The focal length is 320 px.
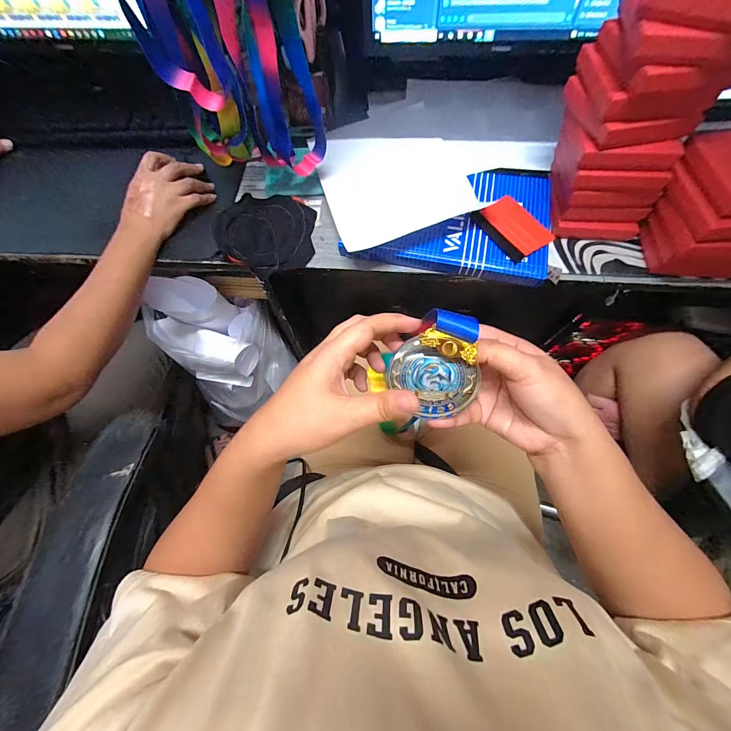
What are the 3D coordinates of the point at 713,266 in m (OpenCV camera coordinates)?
(0.456, -0.130, 0.422)

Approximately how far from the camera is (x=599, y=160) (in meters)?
0.39

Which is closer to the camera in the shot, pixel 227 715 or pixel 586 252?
pixel 227 715

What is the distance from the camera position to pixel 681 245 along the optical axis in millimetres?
398

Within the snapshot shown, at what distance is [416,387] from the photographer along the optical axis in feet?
0.83

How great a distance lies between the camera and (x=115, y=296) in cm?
42.9

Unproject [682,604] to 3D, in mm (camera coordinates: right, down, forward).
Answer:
(247, 186, 250)

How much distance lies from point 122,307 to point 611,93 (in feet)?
2.10

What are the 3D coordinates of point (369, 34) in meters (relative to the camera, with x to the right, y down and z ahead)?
(0.007, -0.538, 0.522)

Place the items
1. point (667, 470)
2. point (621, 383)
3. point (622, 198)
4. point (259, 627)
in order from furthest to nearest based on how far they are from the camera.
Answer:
point (621, 383) > point (667, 470) > point (622, 198) > point (259, 627)

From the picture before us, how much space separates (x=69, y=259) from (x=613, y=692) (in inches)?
30.33

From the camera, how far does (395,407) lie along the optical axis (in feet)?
0.72

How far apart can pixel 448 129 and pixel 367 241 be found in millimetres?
298

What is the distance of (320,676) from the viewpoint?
17.1 cm

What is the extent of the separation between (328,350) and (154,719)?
209 millimetres

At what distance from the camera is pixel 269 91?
1.320 ft

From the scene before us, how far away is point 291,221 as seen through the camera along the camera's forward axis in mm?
489

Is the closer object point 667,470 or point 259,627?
point 259,627

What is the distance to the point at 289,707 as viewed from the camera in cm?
15.7

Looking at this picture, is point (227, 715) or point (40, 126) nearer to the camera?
point (227, 715)

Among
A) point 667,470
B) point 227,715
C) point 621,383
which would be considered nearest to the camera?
point 227,715

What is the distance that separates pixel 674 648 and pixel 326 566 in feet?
0.80

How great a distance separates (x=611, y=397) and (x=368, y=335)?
62.6 cm
